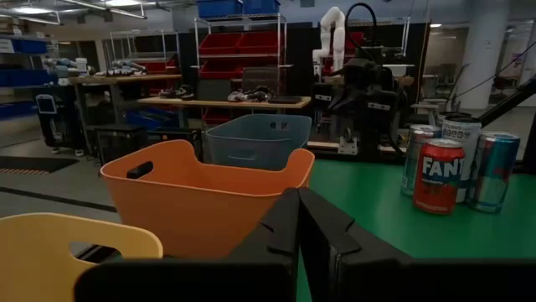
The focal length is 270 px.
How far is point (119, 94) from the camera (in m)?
3.198
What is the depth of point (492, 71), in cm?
352.8
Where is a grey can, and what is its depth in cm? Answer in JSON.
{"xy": [423, 132], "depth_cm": 49.6}
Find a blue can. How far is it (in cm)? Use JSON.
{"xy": [494, 163], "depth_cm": 43.9}
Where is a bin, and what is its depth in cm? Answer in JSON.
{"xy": [199, 202], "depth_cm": 31.8}
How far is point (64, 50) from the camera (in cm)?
459.6
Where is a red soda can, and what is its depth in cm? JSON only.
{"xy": [441, 156], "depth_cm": 43.9}
